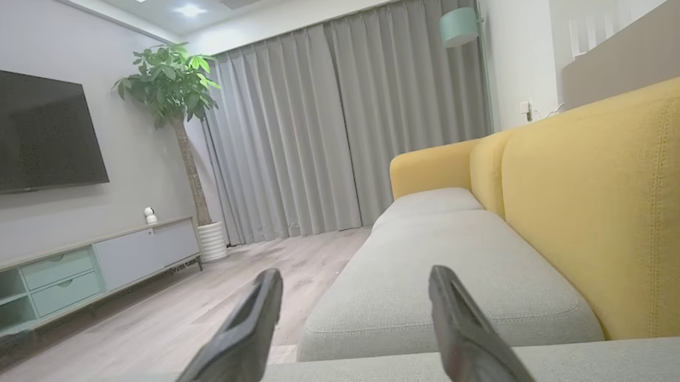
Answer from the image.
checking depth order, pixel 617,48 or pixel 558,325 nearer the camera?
Pixel 558,325
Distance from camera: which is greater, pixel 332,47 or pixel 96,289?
Pixel 332,47
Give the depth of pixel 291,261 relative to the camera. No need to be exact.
Approx. 2.9 meters
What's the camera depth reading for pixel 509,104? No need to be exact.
Approx. 2.7 meters
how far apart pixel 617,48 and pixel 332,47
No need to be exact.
Approx. 3.1 meters
